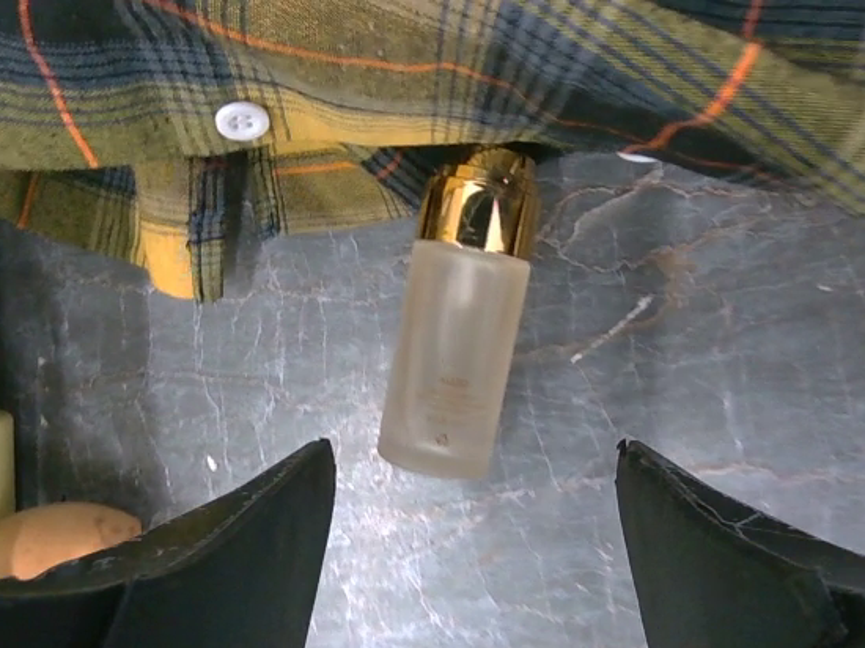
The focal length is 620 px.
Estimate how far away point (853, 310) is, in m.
0.194
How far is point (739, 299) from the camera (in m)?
0.199
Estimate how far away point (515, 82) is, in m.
0.121
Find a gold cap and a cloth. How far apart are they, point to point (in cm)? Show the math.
Gold cap: pixel (478, 205), depth ≈ 17.7 cm
Cloth: pixel (846, 101), depth ≈ 10.1 cm
Gap in the image plane ≈ 6.2 cm
Depth gap = 17.7 − 10.1 = 7.6 cm
Distance = √(gap in the image plane² + depth gap²) = √(6.2² + 7.6²) = 9.8 cm
